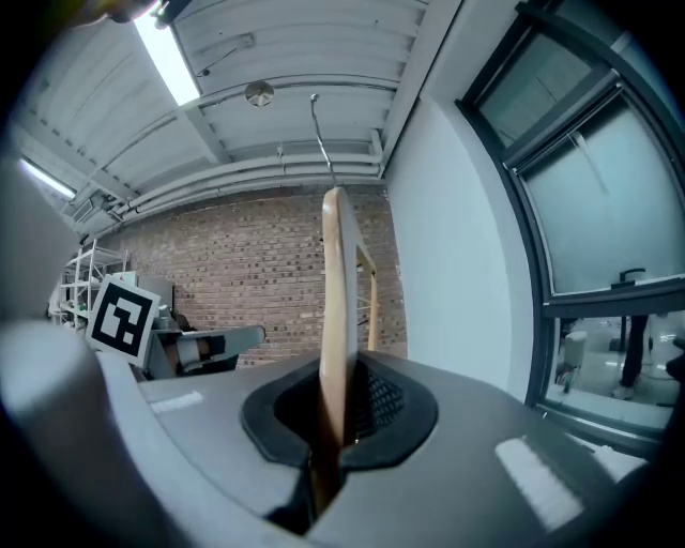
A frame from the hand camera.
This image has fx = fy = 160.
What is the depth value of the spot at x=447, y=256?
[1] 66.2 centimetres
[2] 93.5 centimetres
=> 2
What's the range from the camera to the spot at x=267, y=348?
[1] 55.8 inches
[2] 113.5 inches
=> 1
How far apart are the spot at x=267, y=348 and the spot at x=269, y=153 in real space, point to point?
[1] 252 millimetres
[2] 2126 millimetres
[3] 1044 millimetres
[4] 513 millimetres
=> 2
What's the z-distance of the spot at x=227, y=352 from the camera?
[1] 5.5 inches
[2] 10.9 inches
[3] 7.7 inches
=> 1
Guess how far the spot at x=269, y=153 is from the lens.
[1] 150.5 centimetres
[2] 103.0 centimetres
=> 1
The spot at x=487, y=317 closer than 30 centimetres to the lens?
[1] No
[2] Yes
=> 1
